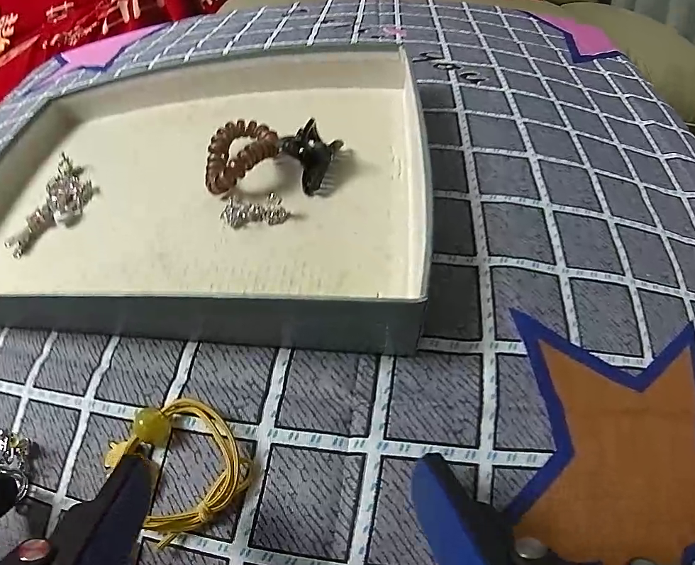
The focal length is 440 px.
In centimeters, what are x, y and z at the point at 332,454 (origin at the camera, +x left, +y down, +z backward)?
(0.4, 5.8, -14.0)

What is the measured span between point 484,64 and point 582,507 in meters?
0.324

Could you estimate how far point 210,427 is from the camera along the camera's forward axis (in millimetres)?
138

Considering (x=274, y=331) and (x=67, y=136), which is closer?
(x=274, y=331)

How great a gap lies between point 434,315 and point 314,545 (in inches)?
3.86

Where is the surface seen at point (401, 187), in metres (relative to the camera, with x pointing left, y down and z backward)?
(-0.028, -0.049, -0.219)

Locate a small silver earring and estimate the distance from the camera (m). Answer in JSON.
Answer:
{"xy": [13, 453], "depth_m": 0.137}

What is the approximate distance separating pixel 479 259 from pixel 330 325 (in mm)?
81

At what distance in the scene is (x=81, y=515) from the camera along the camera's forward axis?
0.218 feet

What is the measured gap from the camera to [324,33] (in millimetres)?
367

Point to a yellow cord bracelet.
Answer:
(198, 469)

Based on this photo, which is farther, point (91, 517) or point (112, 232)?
point (112, 232)

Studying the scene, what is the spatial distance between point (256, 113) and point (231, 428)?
0.690 ft

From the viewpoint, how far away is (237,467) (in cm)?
13.1

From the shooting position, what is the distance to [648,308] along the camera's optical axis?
0.567 ft

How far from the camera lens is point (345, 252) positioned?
19.3 centimetres

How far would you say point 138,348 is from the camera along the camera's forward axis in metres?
0.169

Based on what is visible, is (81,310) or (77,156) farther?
(77,156)

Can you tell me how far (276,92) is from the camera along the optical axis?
29.0cm
